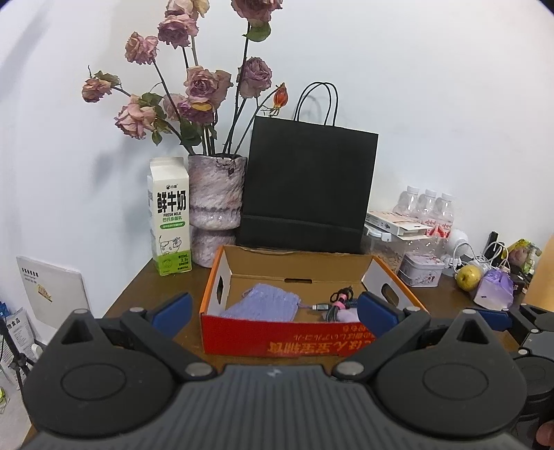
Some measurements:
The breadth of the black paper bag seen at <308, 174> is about 24.9 centimeters.
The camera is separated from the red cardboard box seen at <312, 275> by 53.5 centimeters.
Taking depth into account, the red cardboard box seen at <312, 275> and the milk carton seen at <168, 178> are 34.7 centimeters apart.
